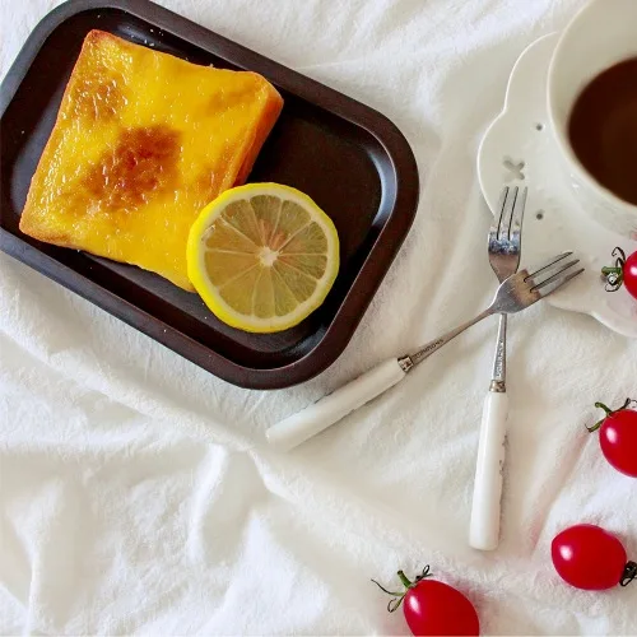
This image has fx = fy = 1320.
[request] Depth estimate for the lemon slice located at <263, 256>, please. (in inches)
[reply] about 20 inches
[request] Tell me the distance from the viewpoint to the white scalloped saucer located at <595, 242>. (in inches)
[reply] about 21 inches
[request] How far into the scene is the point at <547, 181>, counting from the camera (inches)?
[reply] about 21 inches
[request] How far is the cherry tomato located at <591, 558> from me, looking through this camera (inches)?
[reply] about 20 inches
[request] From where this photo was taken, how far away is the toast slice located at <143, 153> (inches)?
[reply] about 21 inches
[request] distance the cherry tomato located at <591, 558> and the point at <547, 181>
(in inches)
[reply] about 6 inches
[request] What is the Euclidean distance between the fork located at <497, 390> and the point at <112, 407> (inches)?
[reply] about 6 inches
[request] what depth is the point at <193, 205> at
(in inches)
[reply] about 20 inches
